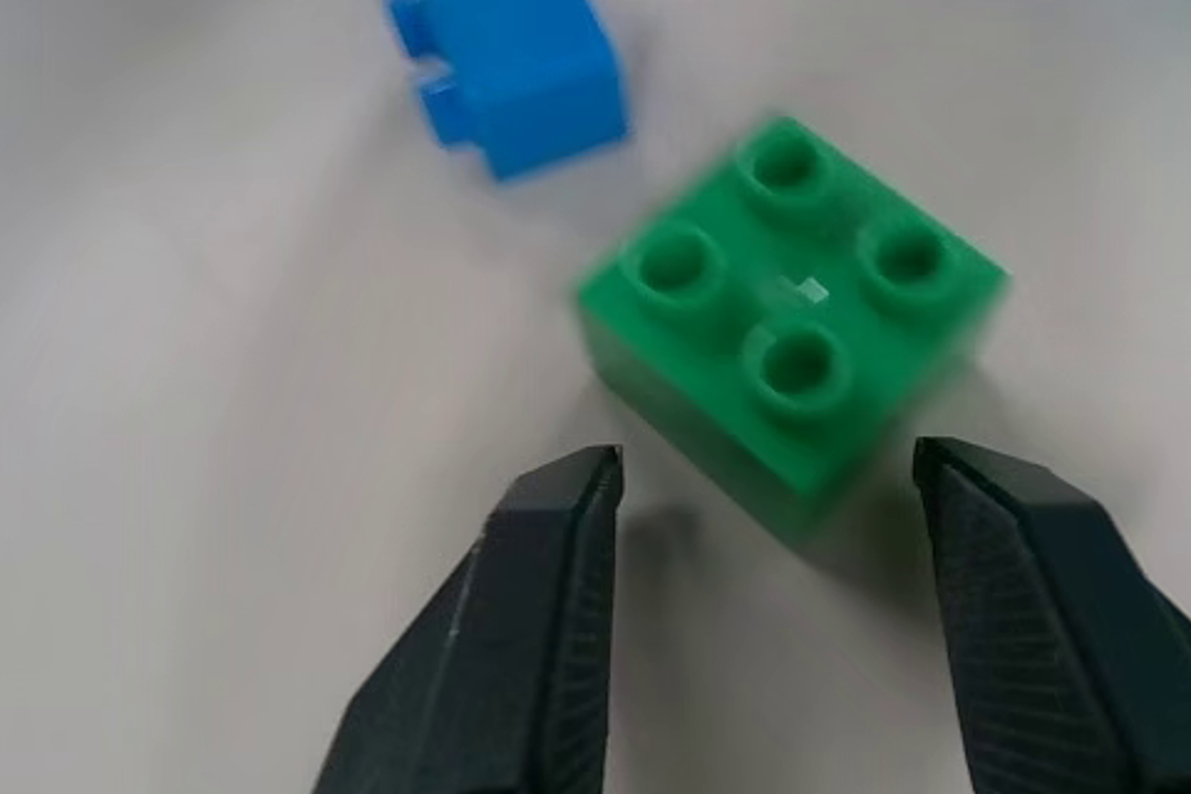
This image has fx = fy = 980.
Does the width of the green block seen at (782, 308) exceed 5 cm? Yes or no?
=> no
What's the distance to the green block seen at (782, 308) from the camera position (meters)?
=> Around 0.093 m.
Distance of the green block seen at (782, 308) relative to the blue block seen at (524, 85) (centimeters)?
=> Looks like 4.4 cm.
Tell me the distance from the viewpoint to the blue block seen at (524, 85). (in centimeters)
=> Approximately 11.3 cm.
